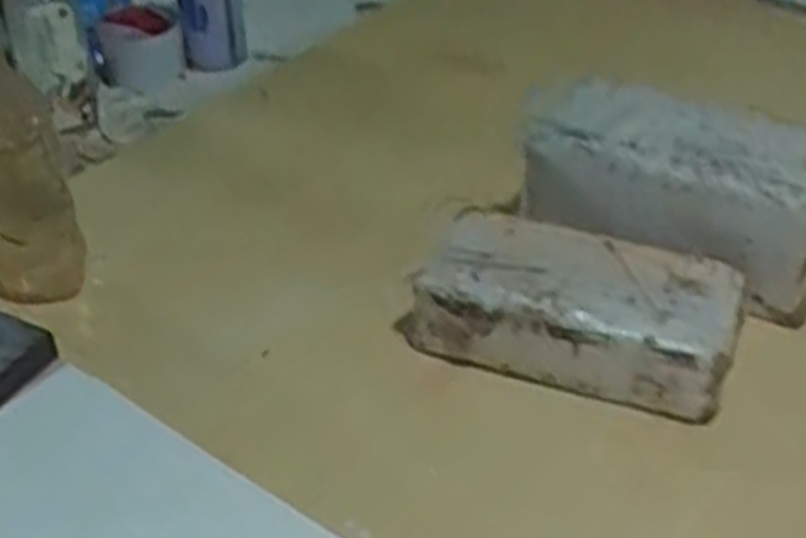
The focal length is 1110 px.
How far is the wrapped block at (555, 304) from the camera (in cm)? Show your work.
Opposite edges: (419, 270), (735, 350)
Actual size ≈ 21.5 cm
Apparent size = √((735 - 419)² + (350 - 270)²) = 326 px
Distance = focal length · actual size / apparent size = 1110 · 21.5 / 326 = 73.2 cm
